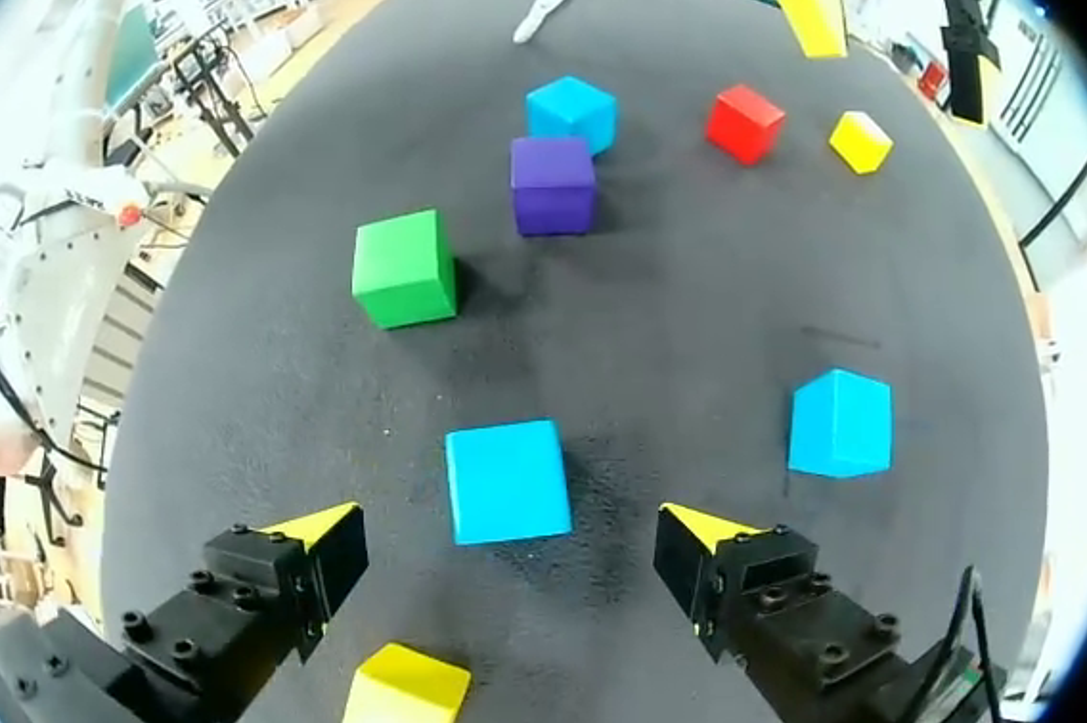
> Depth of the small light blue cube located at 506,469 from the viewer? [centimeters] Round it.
10 cm
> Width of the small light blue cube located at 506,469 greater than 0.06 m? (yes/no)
No
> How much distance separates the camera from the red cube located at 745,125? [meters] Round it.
0.15 m
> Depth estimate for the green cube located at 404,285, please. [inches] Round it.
5 in
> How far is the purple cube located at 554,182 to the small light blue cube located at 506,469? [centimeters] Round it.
10 cm
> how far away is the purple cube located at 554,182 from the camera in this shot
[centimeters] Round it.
13 cm
